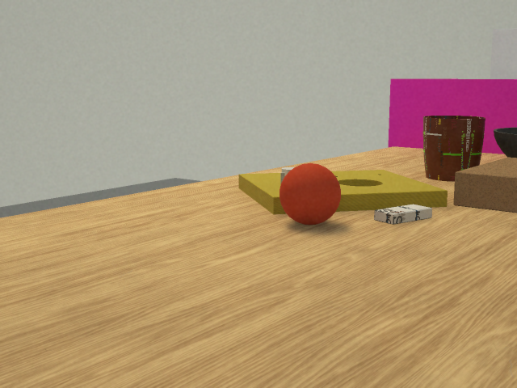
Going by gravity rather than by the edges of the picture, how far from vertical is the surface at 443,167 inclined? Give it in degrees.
around 8 degrees
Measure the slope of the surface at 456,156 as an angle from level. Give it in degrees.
around 84 degrees
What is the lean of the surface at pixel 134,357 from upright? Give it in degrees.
around 90 degrees
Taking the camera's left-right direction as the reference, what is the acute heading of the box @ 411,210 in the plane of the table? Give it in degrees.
around 35 degrees
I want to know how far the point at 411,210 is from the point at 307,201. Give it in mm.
around 112 mm
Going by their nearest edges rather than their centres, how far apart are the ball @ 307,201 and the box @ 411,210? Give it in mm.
around 40 mm
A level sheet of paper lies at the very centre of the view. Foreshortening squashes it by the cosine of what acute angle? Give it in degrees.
around 80 degrees
